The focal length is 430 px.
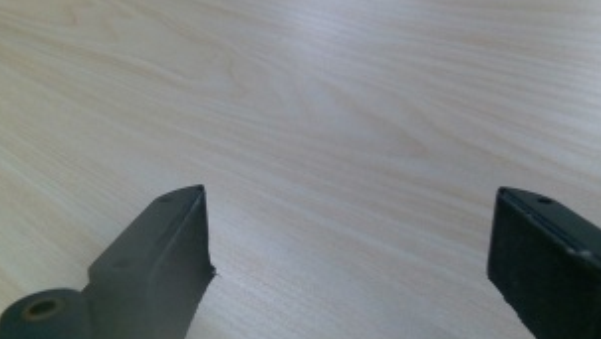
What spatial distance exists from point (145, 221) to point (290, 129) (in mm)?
123

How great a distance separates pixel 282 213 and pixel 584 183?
4.63 inches

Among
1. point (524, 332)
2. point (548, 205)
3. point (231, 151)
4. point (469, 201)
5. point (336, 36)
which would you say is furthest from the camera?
point (336, 36)

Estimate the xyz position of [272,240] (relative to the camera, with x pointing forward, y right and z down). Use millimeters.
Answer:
(165, -11, 28)

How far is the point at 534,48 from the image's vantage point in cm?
21.4

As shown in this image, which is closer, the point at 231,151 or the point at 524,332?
the point at 524,332

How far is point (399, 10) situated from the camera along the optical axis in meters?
0.249

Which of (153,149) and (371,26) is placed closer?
(153,149)

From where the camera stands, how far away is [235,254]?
0.538ft

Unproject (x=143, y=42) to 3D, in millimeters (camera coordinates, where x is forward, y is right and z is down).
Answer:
(262, -93, -76)

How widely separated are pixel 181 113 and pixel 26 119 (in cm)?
8.6

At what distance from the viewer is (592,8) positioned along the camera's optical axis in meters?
0.228

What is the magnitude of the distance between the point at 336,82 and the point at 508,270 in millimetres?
145

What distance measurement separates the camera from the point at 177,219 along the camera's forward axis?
84 mm

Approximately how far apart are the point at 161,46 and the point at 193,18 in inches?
1.17

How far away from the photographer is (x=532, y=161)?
0.172 m

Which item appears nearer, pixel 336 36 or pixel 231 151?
pixel 231 151

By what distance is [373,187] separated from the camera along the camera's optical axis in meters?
0.175

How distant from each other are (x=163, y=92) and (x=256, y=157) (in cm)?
7.4

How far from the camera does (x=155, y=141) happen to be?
0.208 m

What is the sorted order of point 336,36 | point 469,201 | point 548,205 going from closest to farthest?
1. point 548,205
2. point 469,201
3. point 336,36

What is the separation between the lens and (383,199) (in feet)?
0.560

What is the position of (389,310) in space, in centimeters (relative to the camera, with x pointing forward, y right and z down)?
(14.2, 3.0, 4.7)
